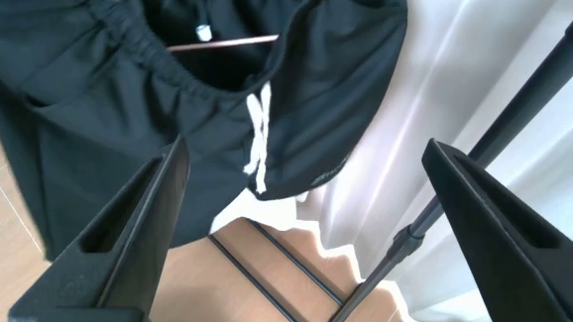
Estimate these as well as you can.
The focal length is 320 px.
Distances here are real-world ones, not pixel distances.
Measure the straight-line distance from the point at (482, 104) to the point at (124, 315). Round it.
As the crow flies, the point at (482, 104) to the point at (124, 315) is 20 inches.

How long would a straight line from the point at (487, 242) to the point at (71, 274) be? Round it.
The distance of the point at (487, 242) from the point at (71, 274) is about 5 inches.

For the log: distance between the point at (343, 229) and the point at (451, 188)? Round it.
The distance separating the point at (343, 229) and the point at (451, 188) is roughly 39 inches.

Where along the depth axis is the point at (343, 229), counting from the camera? Round it.
Seen from the camera, the point at (343, 229) lies at a depth of 42 inches.

Give me the depth of the point at (124, 315). Round it.
The point at (124, 315) is at a depth of 3 inches.

Judging by depth only, is the point at (482, 104) nearer to the viewer than the point at (451, 188)? Reply YES or NO.
NO

How far from the camera would you say the point at (425, 283) is? Round it.
Seen from the camera, the point at (425, 283) lies at a depth of 37 inches.

Please report the distance between the lens and the point at (71, 274). Round it.
In camera coordinates, the point at (71, 274) has a depth of 3 inches.

